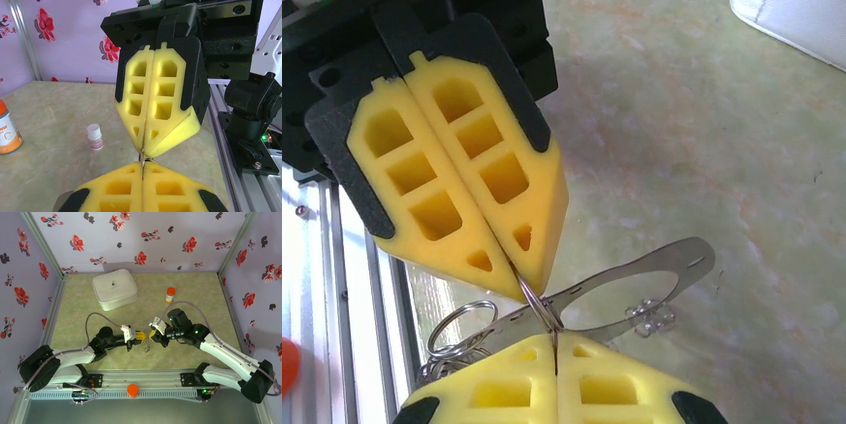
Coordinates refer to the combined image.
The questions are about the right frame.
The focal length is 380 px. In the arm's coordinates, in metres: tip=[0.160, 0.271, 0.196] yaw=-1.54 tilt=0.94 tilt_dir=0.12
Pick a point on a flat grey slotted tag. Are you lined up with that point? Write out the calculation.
Flat grey slotted tag: pixel (661, 268)
Where the gripper would land if lowered straight down: (590, 389)
Error right in the image: about 0.058 m
Error up in the image: about 0.079 m
Image right, in the arm's axes = (cos(yaw), sin(yaw)) = (cos(-1.54), sin(-1.54)) = (0.031, -1.000)
Image up, in the arm's axes = (-sin(yaw), cos(yaw)) = (1.000, 0.031)
Move = error right * image right + error up * image up = 0.058 * (0.031, -1.000) + 0.079 * (1.000, 0.031) = (0.081, -0.056) m
Target = tip + move = (0.160, 0.271) + (0.081, -0.056) = (0.241, 0.215) m
Distance to move = sqrt(0.081^2 + (-0.056)^2) = 0.098 m
Lined up (within 0.02 m)? 0.098 >= 0.02, so no
